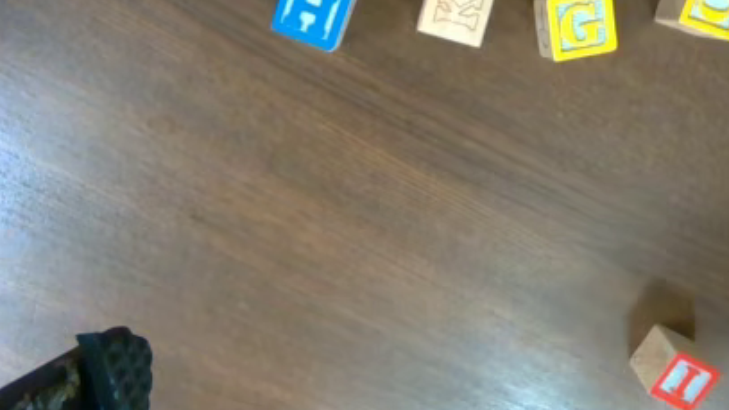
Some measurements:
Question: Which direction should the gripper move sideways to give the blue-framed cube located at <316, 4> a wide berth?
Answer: right

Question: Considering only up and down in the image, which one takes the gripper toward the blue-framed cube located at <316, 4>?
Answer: up

